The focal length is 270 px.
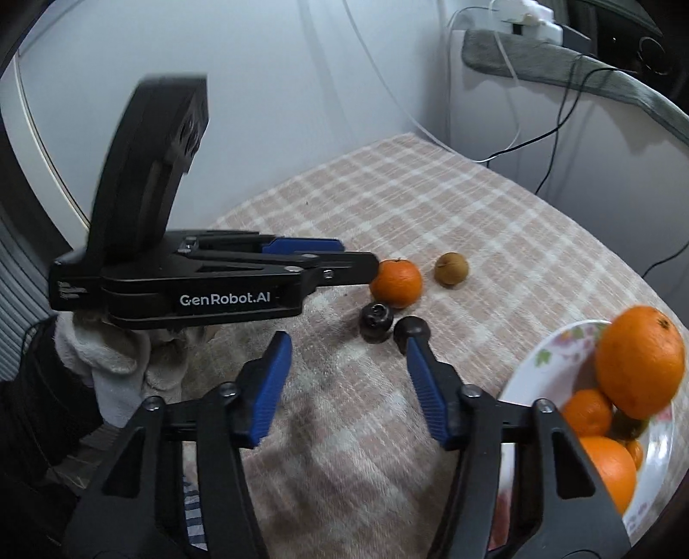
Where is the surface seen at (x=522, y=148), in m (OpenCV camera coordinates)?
(0.307, -0.216, 0.352)

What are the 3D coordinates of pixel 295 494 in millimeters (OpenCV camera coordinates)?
(-31, 135, 117)

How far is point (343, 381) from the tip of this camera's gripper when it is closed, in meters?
0.05

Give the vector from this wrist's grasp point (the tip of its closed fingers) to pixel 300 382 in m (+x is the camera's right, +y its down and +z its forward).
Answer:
(-0.032, 0.039, 0.039)

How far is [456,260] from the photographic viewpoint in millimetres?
189

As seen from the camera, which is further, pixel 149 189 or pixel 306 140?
pixel 306 140

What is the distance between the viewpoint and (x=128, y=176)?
7.0cm

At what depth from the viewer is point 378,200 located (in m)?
0.28

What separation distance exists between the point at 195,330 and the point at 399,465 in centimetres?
14.1

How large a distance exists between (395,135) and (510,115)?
0.697ft

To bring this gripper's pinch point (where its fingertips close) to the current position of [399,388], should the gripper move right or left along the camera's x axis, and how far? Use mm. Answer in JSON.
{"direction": "right", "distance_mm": 33}

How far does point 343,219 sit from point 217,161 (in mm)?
180

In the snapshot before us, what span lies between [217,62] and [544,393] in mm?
421

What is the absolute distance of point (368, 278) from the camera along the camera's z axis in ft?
0.51

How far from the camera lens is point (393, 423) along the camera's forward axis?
14.1cm

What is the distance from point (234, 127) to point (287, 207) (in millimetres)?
127

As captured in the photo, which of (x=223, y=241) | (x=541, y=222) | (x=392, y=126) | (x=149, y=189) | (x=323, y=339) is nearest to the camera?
(x=149, y=189)

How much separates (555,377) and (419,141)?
36.8 cm

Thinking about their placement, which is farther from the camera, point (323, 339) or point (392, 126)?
point (392, 126)

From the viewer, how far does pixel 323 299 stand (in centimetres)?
21.0

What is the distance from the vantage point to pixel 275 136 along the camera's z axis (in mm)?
309

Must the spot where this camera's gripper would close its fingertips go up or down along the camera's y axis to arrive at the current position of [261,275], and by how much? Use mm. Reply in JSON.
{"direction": "up", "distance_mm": 35}

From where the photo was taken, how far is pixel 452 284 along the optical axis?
0.643 feet

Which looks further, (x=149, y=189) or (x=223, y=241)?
(x=223, y=241)

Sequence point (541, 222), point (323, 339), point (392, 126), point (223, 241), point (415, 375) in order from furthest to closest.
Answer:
point (392, 126) > point (541, 222) > point (323, 339) > point (223, 241) > point (415, 375)

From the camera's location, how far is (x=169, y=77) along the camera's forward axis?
6.5 cm

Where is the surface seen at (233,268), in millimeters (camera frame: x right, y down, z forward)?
(-42, -1, 93)
